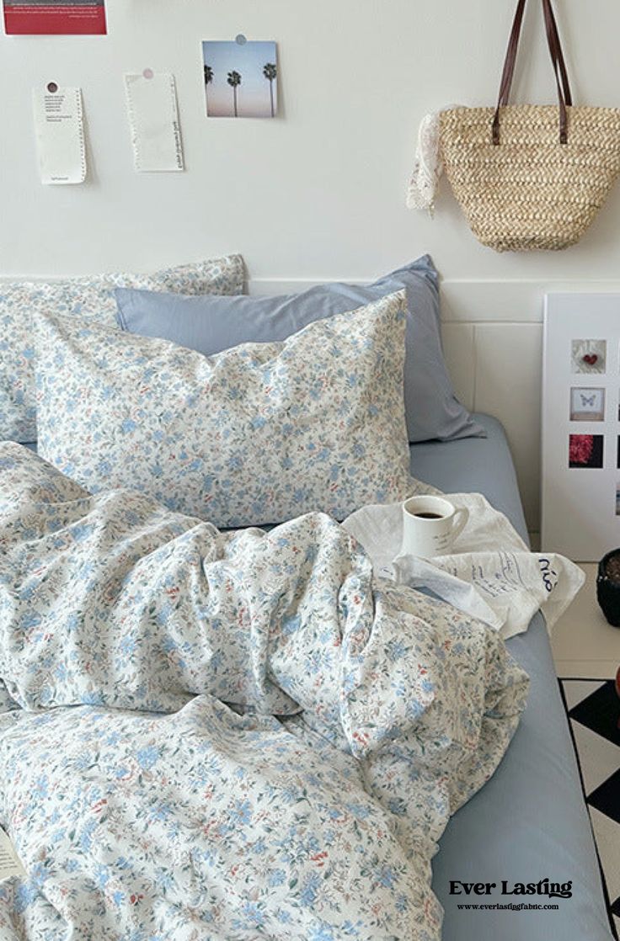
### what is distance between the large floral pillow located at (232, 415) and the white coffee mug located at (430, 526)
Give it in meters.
~0.36 m

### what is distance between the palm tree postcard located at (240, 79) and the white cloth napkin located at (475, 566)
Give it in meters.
~1.03 m

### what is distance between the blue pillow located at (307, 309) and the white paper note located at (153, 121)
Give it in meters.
~0.46 m

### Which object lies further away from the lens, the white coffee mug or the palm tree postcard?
the palm tree postcard

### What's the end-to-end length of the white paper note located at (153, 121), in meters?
~0.19 m

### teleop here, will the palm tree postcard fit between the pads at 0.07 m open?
no

